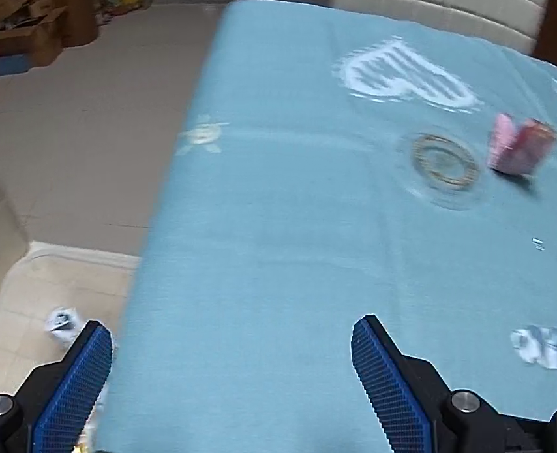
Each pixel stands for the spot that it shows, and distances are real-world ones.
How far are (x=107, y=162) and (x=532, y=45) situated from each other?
1336 millimetres

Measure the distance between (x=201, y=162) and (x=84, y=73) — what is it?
70.60 inches

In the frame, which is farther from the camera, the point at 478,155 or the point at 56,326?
the point at 56,326

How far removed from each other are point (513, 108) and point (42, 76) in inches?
80.52

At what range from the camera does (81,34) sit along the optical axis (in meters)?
1.821

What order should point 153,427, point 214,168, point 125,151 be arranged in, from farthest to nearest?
point 125,151, point 214,168, point 153,427

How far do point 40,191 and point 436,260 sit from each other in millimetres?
1361

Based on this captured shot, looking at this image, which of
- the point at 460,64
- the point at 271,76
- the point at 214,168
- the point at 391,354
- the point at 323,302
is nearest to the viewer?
the point at 391,354

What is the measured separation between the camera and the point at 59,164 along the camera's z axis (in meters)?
1.310

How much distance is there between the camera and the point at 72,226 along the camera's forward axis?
1.159 m

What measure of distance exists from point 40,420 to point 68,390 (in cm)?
1.3

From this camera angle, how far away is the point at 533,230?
28.4 centimetres

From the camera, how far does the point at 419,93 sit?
1.260 ft

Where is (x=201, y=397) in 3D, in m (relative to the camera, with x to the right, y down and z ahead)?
(-0.038, 0.088, 0.191)

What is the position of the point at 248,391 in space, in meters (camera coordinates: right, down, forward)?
(-0.014, 0.086, 0.195)

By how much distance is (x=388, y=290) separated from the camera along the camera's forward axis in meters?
0.240

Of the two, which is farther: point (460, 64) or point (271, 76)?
point (460, 64)

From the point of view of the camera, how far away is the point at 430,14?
0.585 metres

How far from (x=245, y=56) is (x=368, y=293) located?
11.18 inches

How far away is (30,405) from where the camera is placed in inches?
2.71

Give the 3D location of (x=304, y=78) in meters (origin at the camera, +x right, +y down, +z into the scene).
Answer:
(0.028, -0.145, 0.376)

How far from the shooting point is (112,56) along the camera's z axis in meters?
1.794

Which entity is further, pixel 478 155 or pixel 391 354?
pixel 478 155
